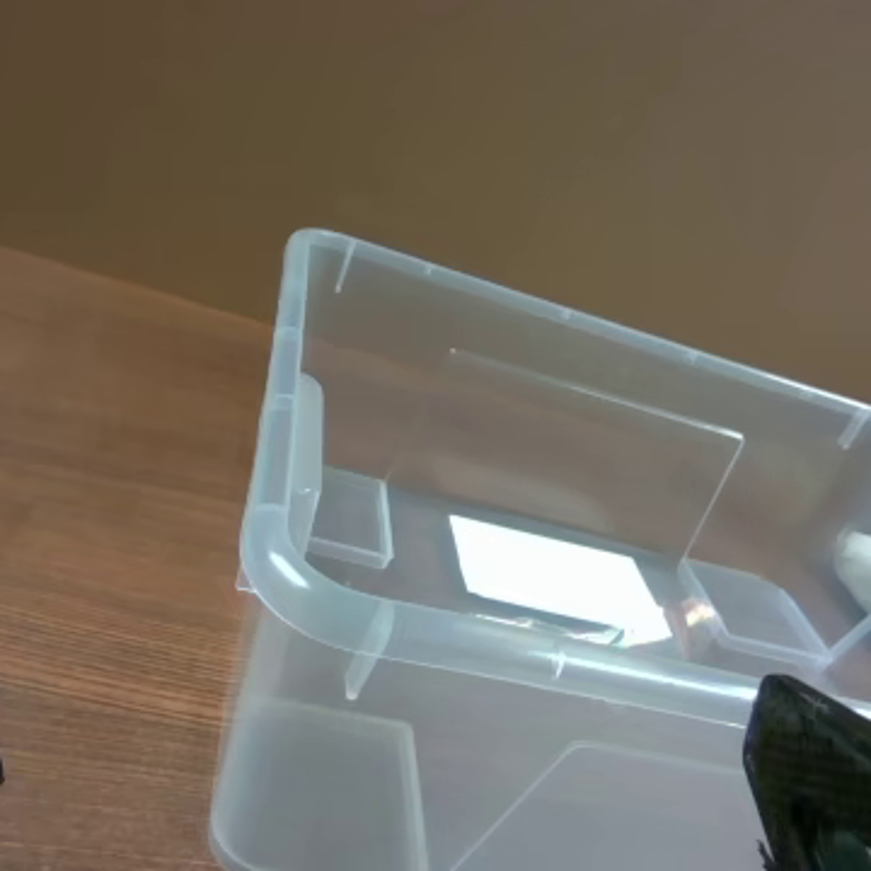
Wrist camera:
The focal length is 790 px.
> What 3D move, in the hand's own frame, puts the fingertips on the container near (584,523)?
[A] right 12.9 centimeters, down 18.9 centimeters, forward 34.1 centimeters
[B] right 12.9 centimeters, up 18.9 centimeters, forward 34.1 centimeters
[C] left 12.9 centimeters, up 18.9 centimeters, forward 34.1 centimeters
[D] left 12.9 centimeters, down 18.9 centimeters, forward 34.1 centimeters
A
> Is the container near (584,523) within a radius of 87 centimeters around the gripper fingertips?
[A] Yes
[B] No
A
